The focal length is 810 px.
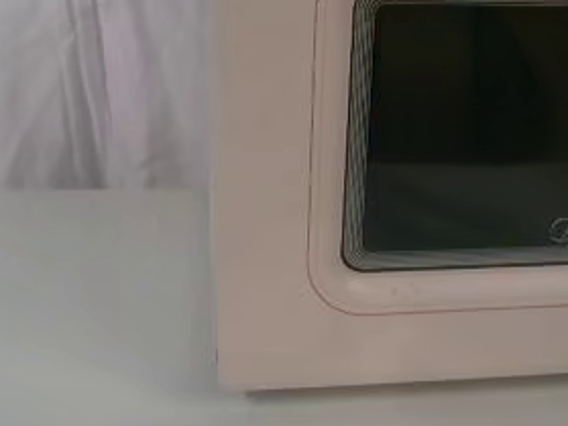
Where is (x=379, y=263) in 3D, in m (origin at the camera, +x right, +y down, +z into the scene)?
(0.043, 0.022, 0.357)

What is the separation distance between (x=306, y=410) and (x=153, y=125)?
0.363m

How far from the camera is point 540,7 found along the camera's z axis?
315 mm

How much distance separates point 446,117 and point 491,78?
24mm

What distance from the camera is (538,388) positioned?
15.56 inches

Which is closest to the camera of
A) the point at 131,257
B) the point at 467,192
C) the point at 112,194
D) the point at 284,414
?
the point at 467,192

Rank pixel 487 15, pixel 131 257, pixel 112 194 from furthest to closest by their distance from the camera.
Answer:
1. pixel 112 194
2. pixel 131 257
3. pixel 487 15

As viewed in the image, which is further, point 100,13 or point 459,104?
point 100,13

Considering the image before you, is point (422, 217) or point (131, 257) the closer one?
point (422, 217)

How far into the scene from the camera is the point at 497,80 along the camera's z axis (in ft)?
1.075

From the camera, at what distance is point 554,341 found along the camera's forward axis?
37.8 cm

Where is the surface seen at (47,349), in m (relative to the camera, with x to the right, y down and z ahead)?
(-0.125, 0.072, 0.437)

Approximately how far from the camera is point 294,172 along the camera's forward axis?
12.83 inches

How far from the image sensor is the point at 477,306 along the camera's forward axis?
364 millimetres

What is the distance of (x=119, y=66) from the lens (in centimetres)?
66.5

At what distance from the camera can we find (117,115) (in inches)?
26.75

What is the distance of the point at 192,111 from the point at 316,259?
1.200 feet

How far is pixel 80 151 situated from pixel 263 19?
424 millimetres

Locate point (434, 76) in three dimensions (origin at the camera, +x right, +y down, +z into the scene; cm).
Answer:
(6.1, -5.5, 32.3)

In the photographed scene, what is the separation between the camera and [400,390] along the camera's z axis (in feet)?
1.304

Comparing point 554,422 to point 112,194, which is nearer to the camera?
point 554,422

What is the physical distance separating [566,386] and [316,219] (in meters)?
0.163

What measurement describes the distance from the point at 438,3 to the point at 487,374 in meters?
0.178
